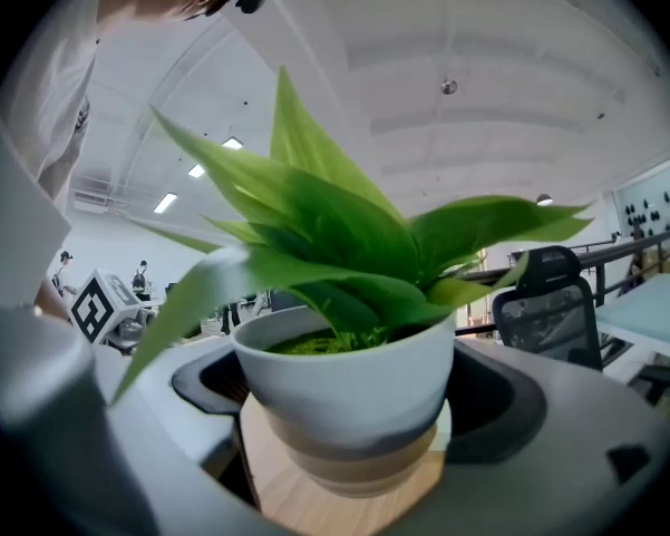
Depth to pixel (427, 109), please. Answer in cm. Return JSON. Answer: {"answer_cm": 187.0}
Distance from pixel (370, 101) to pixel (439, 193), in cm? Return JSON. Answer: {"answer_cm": 376.2}
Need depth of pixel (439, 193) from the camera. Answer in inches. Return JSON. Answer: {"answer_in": 173.6}
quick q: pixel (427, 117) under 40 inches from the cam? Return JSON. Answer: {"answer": false}
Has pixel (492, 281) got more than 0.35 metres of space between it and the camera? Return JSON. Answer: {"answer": true}
